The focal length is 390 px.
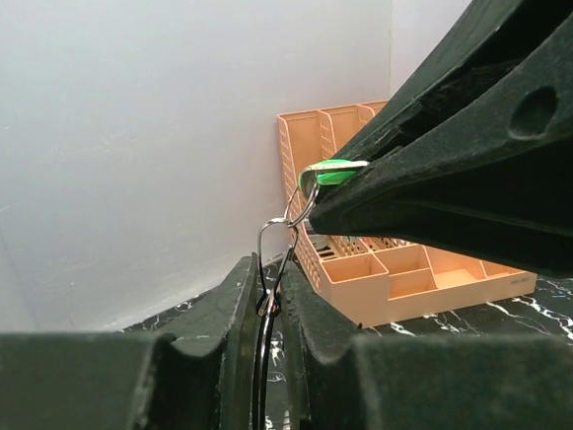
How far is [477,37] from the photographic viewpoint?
3.26 inches

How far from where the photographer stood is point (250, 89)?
27.67 inches

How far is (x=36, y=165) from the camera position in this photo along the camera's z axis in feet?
1.748

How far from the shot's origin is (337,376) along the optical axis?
4.0 cm

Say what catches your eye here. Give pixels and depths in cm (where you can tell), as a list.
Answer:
- bright green key (336, 173): 11.4 cm
- orange desk organiser (408, 272): 58.1 cm
- thin silver keyring (262, 241)

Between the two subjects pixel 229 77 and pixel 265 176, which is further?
pixel 265 176

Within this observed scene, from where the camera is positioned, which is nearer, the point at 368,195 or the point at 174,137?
the point at 368,195

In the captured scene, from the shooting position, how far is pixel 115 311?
637 mm

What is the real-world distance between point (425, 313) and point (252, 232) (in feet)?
1.161

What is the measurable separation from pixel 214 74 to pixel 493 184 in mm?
632

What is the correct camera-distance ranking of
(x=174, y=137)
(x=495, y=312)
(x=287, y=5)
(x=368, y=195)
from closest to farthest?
(x=368, y=195) → (x=495, y=312) → (x=174, y=137) → (x=287, y=5)

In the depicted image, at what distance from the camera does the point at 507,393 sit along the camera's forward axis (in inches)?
1.22

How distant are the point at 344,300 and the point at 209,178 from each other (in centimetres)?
32.5

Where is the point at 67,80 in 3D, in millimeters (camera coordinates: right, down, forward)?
(-310, -191, 535)

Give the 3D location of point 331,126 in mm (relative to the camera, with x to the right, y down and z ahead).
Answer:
(80, -157, 695)

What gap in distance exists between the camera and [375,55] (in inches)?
32.64

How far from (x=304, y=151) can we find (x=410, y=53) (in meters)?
0.304

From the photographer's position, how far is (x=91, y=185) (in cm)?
58.0
